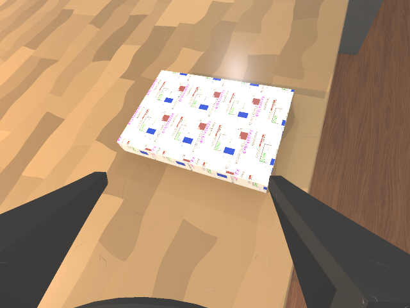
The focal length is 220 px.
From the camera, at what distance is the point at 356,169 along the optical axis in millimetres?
1135

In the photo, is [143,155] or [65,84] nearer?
[143,155]

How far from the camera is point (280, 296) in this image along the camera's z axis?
0.223 metres

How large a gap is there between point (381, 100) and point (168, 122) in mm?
1467

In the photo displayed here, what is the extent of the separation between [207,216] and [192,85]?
197 mm

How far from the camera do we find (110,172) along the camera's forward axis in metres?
0.327

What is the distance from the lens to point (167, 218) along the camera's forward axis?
28.0 centimetres

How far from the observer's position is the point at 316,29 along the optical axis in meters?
0.396

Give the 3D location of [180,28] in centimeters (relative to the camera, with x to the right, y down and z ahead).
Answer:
(-5.0, -26.3, 47.0)

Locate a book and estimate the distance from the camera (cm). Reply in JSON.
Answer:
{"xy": [211, 127], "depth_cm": 30.4}

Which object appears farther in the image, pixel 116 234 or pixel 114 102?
pixel 114 102

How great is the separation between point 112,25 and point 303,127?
48.5 centimetres

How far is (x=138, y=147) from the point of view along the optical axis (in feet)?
1.015

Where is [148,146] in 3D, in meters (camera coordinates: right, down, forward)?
(-0.077, -0.010, 0.307)

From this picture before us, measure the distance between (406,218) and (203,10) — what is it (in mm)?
1187

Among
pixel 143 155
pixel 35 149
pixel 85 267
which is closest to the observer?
pixel 85 267

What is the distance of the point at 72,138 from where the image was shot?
1.222ft

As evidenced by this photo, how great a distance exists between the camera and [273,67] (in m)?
0.372
